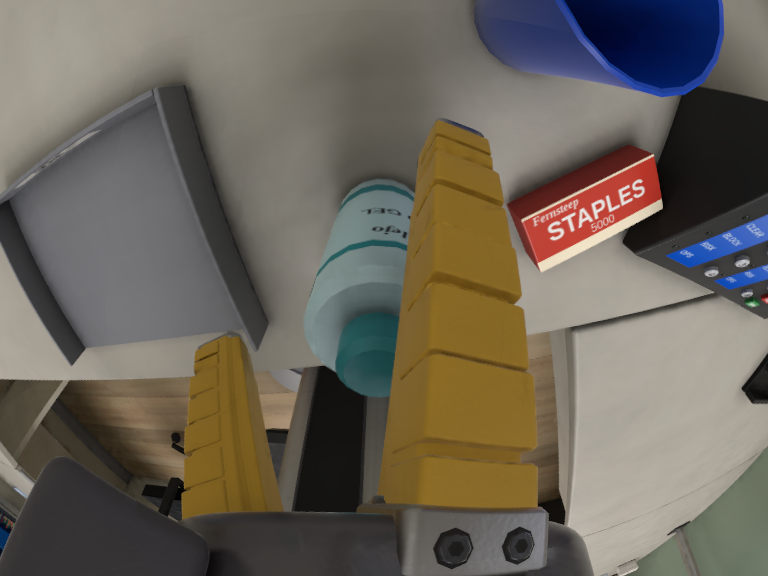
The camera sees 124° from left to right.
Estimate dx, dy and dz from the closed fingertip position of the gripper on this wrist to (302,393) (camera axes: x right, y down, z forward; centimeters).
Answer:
(-19.0, 23.6, 65.3)

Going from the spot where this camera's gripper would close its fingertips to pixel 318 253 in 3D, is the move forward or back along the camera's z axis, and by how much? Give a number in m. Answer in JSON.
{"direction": "forward", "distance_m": 0.101}

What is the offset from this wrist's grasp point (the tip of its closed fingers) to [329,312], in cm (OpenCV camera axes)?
(-1.7, -0.4, -2.1)

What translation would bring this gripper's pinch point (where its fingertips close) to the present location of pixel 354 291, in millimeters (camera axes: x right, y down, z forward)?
(-8, -11, -25)

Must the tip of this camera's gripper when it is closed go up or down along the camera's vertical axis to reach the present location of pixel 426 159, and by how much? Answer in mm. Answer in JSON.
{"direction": "up", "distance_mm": 45}

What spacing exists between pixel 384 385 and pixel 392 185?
0.12m

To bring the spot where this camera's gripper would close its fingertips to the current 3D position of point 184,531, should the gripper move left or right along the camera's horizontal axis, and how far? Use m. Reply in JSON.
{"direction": "left", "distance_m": 0.021}

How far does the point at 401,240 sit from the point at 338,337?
4.3 centimetres

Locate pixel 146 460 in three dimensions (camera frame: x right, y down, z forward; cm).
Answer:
(-166.4, 120.9, 188.7)

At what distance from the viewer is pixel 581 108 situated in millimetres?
184

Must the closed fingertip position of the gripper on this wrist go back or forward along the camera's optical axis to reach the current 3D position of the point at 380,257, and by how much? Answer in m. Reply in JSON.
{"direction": "back", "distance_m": 0.021}

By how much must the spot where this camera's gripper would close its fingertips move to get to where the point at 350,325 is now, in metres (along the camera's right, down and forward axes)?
(-0.009, 0.000, -0.025)

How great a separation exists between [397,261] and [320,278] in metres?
0.03

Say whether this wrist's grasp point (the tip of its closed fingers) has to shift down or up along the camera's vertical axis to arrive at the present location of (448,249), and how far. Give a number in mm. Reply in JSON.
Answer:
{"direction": "up", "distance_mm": 19}

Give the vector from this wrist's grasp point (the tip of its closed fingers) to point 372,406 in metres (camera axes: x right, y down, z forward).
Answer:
(-0.023, 0.240, 0.586)

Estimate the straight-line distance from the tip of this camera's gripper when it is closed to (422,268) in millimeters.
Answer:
81

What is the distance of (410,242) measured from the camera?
8.0 centimetres

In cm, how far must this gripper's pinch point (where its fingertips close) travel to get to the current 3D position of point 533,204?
12.8

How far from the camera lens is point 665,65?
0.295 ft

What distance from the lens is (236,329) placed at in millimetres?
273
